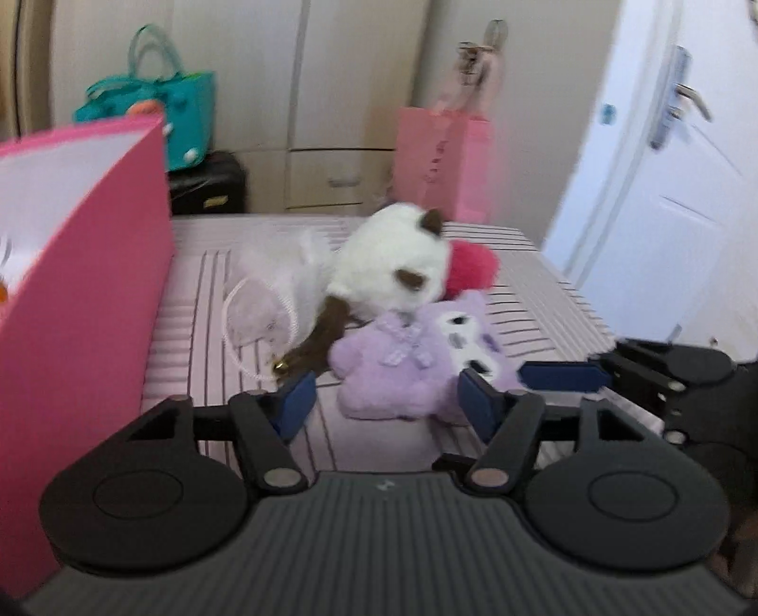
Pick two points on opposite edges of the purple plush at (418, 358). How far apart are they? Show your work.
Real span ≈ 5.8 cm
Edge pixels: (406, 316), (435, 417)
Span in the image = √((435 - 406)² + (417 - 316)²) = 105 px
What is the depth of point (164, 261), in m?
0.220
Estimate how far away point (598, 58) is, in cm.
38.4
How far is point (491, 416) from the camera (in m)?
0.102
